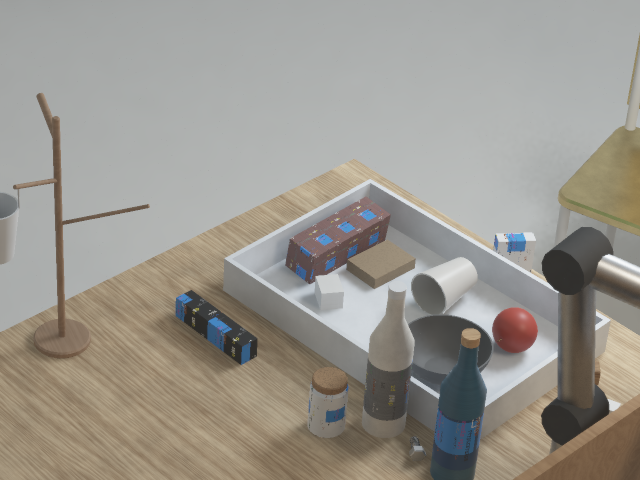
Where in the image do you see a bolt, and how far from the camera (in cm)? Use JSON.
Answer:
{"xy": [416, 450], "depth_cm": 317.7}

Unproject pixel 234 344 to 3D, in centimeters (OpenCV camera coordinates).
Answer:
(-15.3, 18.7, 335.8)

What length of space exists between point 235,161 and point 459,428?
2.520 metres

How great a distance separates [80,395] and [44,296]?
167.4 cm

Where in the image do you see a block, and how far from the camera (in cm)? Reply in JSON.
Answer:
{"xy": [329, 292], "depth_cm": 348.7}

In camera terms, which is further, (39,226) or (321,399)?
(39,226)

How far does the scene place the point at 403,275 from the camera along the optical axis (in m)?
3.607

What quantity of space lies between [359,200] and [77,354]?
66.0cm

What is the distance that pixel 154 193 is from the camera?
5327 millimetres

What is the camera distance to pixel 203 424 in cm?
323.6

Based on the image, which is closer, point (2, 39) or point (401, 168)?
point (401, 168)

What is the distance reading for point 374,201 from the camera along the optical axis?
12.275 ft

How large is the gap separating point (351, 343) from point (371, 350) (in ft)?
0.587

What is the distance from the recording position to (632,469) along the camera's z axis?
3.007 m

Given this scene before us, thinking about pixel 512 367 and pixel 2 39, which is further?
pixel 2 39

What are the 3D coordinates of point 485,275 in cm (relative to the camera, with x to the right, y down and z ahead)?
(31.7, 6.8, 359.5)

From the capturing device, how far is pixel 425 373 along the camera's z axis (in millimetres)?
3296

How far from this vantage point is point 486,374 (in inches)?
133.20

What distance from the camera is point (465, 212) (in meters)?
5.341
